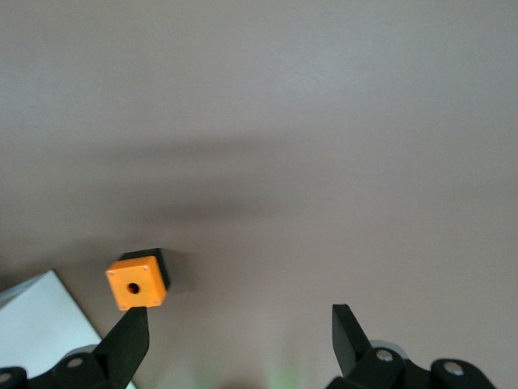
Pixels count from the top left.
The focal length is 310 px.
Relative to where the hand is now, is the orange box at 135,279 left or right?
left
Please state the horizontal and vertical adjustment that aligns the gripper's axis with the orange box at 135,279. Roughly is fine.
7 inches left / 5 inches down
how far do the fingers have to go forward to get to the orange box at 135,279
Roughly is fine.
13 inches
